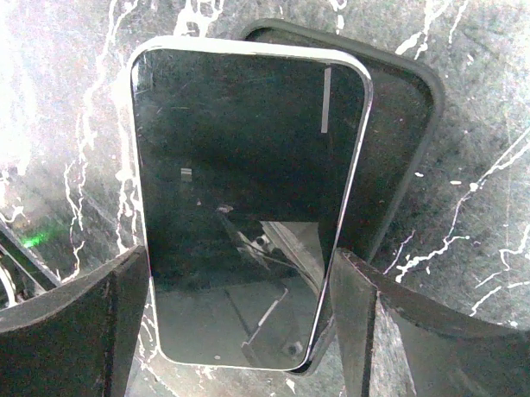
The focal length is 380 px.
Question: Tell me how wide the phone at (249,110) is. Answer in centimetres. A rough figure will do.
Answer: 7

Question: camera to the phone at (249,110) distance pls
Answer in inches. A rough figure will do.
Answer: 4

